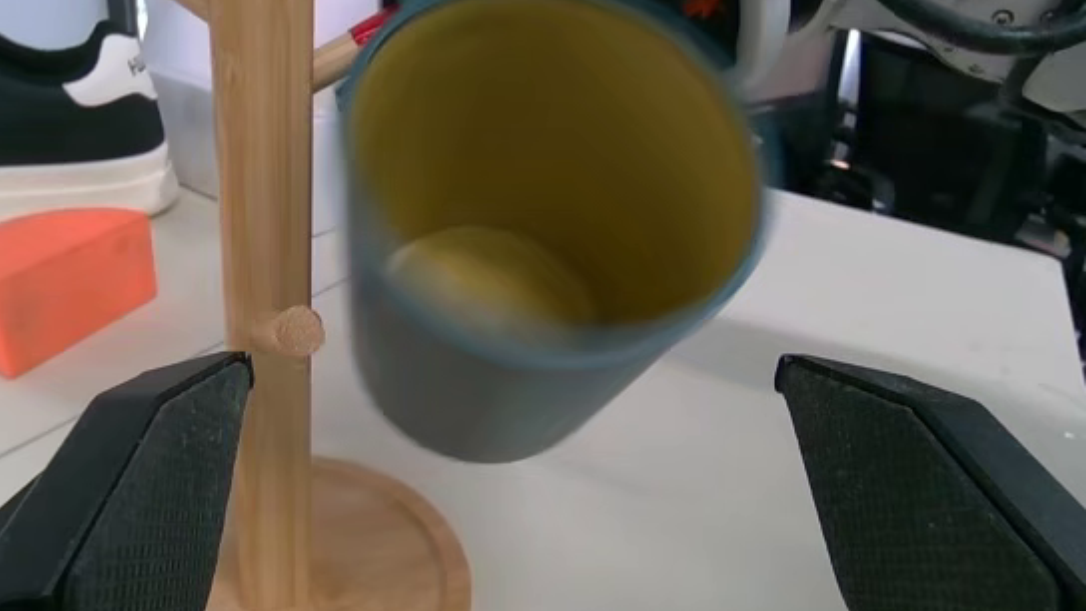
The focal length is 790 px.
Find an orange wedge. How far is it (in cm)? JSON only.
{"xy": [56, 282], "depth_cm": 36.1}
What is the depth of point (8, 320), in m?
0.343
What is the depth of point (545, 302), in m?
0.220
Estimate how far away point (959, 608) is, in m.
0.066
